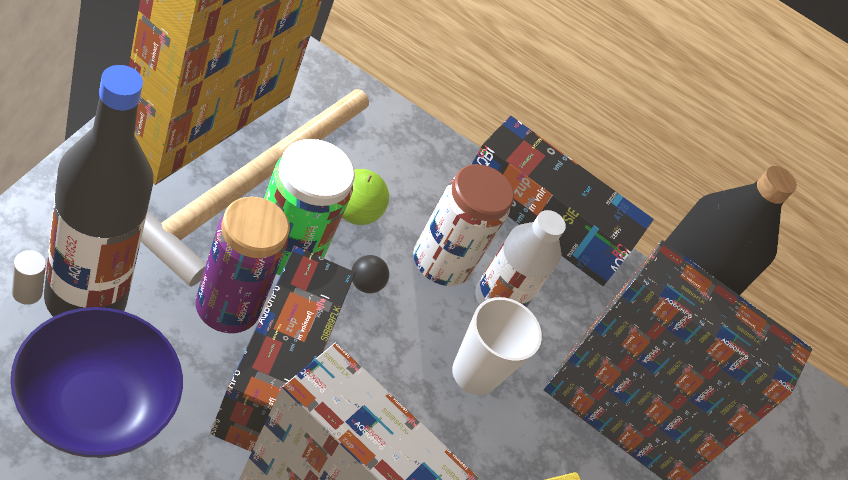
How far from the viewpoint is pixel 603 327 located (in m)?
1.084

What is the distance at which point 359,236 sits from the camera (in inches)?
48.32

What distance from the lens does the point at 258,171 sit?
120.4 cm

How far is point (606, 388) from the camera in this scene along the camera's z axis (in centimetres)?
113.3

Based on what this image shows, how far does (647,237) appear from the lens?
181.1 centimetres

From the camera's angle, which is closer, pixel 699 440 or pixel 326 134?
pixel 699 440

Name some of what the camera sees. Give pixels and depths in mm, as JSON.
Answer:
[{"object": "bowl", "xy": [96, 382], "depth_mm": 1032}, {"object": "ball", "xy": [370, 274], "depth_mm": 1158}]

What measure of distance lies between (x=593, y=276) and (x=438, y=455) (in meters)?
0.494

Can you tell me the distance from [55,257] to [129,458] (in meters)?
0.186

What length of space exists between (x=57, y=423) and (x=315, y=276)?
10.23 inches

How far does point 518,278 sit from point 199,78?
37.1 cm

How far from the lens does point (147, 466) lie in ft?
3.300

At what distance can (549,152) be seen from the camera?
129.3 centimetres

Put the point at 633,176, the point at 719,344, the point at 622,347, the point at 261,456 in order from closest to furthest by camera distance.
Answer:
the point at 261,456
the point at 719,344
the point at 622,347
the point at 633,176

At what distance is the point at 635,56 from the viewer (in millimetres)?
1612

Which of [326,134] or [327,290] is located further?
[326,134]

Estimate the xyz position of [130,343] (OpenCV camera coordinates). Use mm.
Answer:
(-267, 94, 1048)

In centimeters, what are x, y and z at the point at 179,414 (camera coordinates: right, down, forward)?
(-22.2, 15.8, 104.4)
